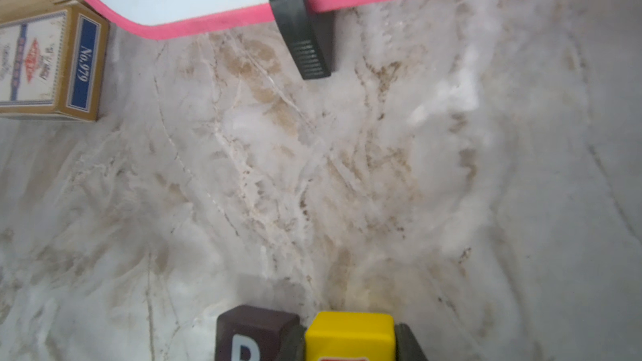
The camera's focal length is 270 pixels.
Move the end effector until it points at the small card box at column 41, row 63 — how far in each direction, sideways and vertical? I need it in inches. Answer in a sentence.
I'd say 7.3 inches left and 3.0 inches up.
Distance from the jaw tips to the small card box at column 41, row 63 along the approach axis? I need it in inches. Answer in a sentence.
I'd say 4.3 inches.
